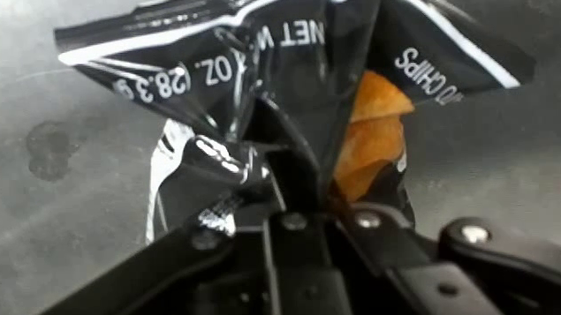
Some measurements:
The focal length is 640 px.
Input: how far away is pixel <309, 232> from the camera in this shot
Use centimetres.
Output: 12.1cm
Input: how far away is the black packet at <296, 68> from the camera in this shot
Use centimetres.
Output: 13.7cm
Input: how far away is pixel <478, 154> from the camera in this shot
Use centimetres.
Output: 24.9cm
Input: how far away is pixel <369, 66> from the camera in this shot
Use centimetres.
Output: 14.5cm
Input: how far away is pixel <363, 3> from the camera in this shot
Use centimetres.
Output: 13.5cm
Input: how far away is pixel <61, 273> from the camera in this shot
Use centimetres.
Output: 25.7cm
Input: Could you estimate how far pixel <424, 304> is from the camera, in centimetres?
Output: 9.8cm
